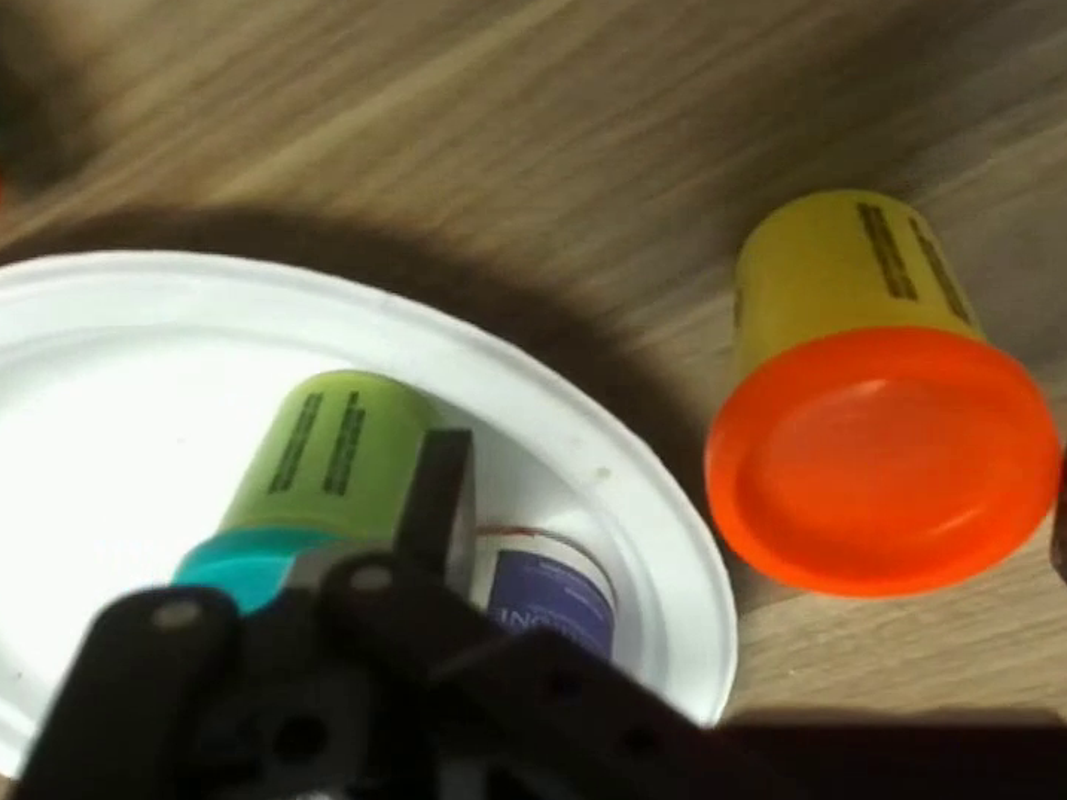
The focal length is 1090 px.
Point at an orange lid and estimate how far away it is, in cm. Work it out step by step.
Pixel: (878, 463)
Edge pixels: (707, 470), (1058, 452)
Size in pixels = sqrt((1058 - 707)^2 + (470 - 452)^2) = 351 px
Actual size: about 5.0 cm
Depth = focal length * actual size / size in pixels = 1090 * 5.0 / 351 = 15.5 cm
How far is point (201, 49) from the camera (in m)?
0.186
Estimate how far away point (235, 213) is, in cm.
20.6
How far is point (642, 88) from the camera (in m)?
0.184
